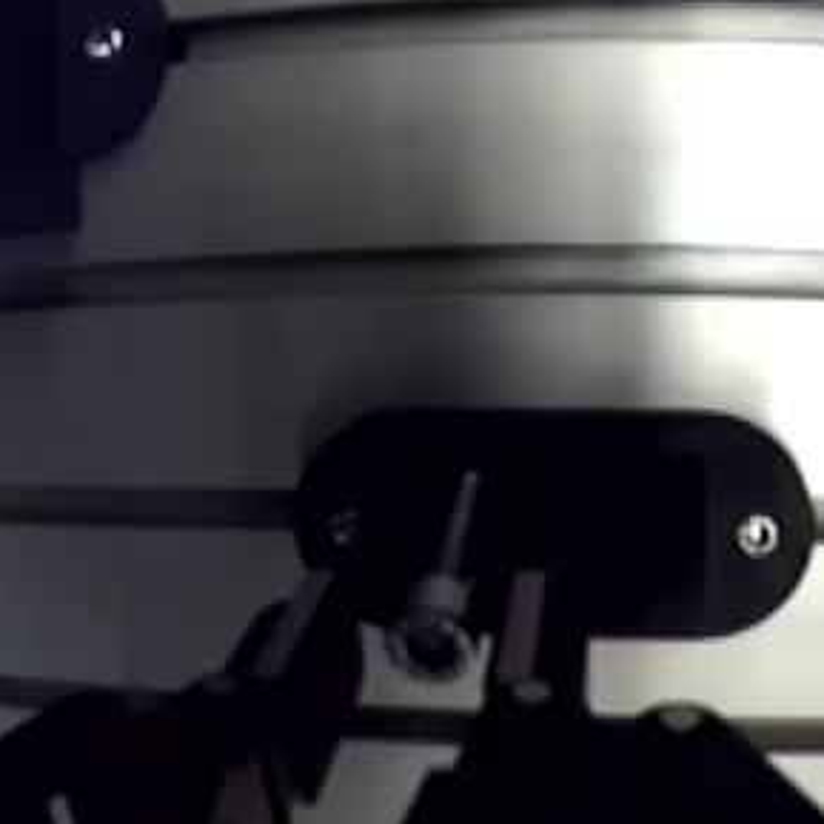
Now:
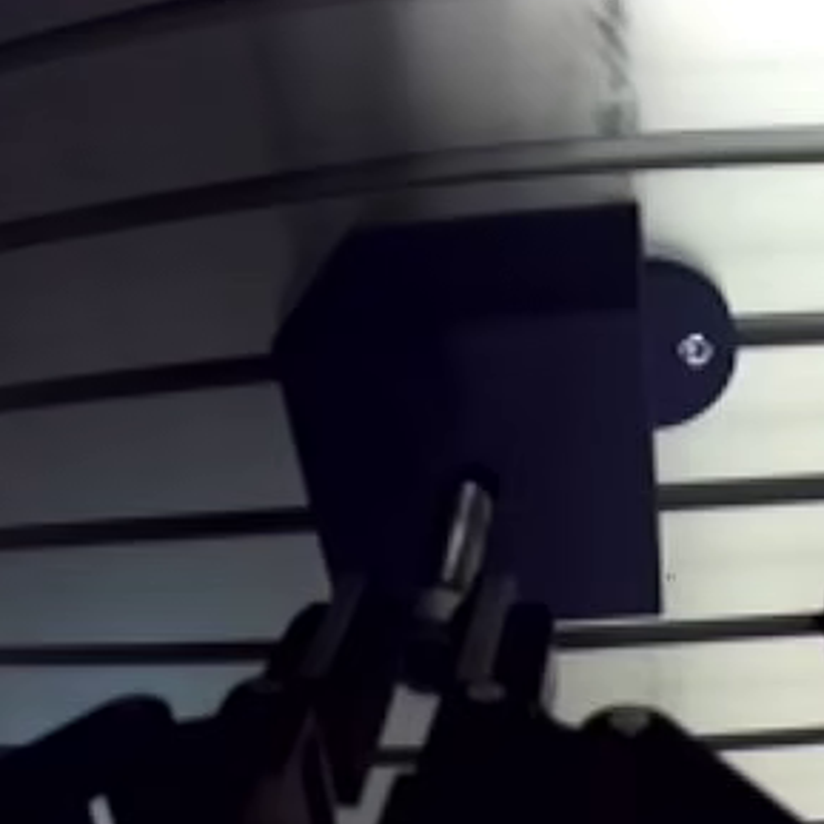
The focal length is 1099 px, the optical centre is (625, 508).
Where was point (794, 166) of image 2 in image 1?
out of view
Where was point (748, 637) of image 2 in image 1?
[210, 527]
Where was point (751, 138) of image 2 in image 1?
out of view
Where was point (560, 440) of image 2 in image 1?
out of view
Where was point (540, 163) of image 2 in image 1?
out of view
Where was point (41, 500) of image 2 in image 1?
out of view
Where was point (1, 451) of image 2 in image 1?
out of view
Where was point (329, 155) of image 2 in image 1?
out of view
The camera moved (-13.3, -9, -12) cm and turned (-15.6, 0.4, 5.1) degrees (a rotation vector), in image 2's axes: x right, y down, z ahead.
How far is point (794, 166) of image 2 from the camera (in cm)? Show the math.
Match in image 1: out of view, so can't triangulate
Depth ≈ 25.8 cm
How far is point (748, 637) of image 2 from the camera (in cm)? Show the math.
Match in image 1: (210, 527)
Lens distortion: too large to triangulate
Depth ≈ 34.1 cm
